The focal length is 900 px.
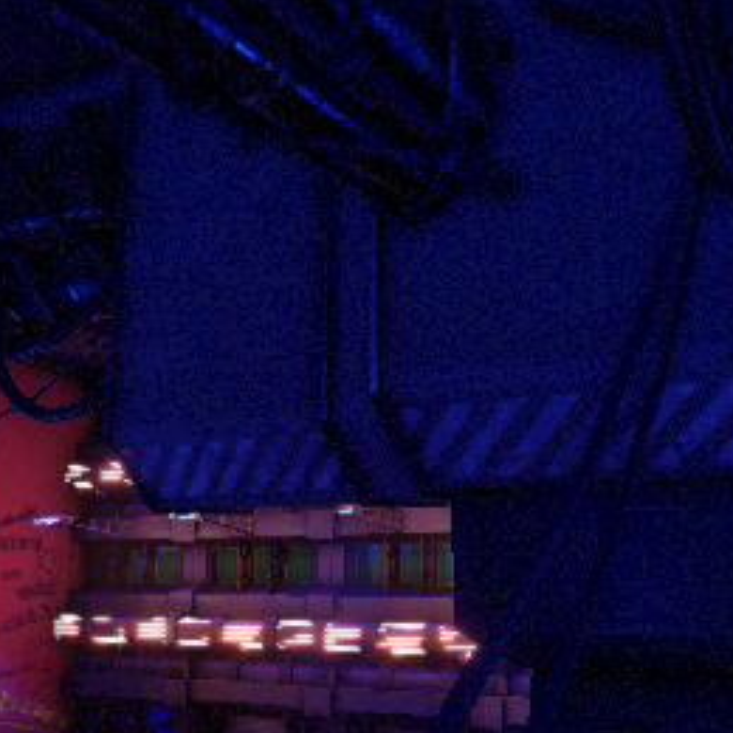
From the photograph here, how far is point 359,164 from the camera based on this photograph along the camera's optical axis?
6135 millimetres

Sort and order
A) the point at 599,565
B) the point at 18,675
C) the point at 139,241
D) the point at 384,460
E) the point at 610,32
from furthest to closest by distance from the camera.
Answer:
the point at 18,675, the point at 139,241, the point at 384,460, the point at 610,32, the point at 599,565

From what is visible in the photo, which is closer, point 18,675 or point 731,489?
point 731,489

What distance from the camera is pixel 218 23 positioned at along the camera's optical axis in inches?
187

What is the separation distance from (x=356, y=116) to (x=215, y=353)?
14.9 feet

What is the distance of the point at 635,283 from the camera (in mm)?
6004

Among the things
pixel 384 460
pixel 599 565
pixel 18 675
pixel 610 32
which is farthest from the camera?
pixel 18 675

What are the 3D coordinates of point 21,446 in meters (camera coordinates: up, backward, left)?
(-2.44, -29.82, 10.25)

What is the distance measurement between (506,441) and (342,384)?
80.0 inches

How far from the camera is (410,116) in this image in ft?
17.9

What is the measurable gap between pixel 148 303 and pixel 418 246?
446 cm

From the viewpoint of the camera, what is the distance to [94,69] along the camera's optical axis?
11606 mm

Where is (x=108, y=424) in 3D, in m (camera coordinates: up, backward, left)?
(-0.62, -10.45, 2.70)

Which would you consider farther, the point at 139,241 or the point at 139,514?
the point at 139,514

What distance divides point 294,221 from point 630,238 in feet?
14.3

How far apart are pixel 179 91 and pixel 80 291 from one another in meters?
10.1

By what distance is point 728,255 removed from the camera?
5682 mm

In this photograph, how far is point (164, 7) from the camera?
4494mm

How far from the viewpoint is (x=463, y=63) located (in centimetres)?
603

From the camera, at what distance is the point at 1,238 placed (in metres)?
14.2

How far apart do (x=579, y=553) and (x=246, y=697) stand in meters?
21.8

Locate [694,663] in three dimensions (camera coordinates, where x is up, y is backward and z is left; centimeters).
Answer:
(-222, -647, -248)

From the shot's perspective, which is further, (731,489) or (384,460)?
(384,460)
